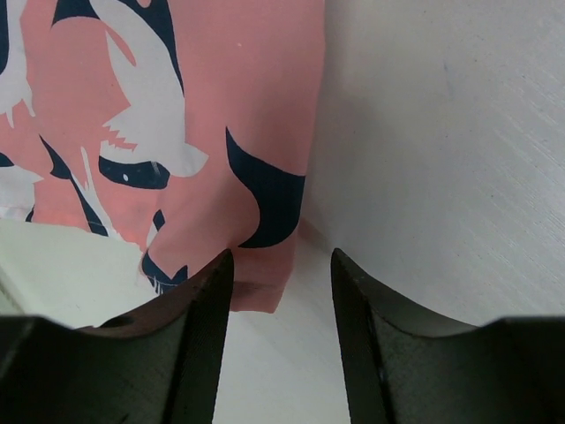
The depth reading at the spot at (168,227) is 0.163 meters.
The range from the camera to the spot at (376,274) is 0.144 meters.
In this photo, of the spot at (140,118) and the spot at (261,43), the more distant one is the spot at (140,118).
